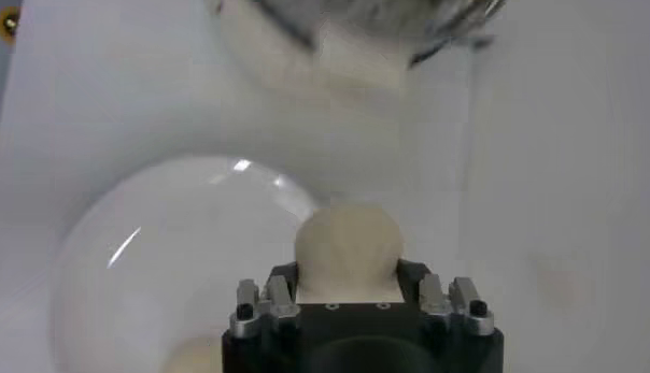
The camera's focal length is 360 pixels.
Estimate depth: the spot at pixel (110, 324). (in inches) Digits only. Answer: 14.7
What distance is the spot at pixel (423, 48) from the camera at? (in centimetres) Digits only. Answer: 31.1
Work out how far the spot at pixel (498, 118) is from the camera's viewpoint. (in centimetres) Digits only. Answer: 52.8
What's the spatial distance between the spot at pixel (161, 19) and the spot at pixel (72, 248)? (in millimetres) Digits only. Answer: 268
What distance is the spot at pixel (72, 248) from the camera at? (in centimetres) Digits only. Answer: 35.5
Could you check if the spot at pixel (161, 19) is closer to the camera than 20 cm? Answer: No.
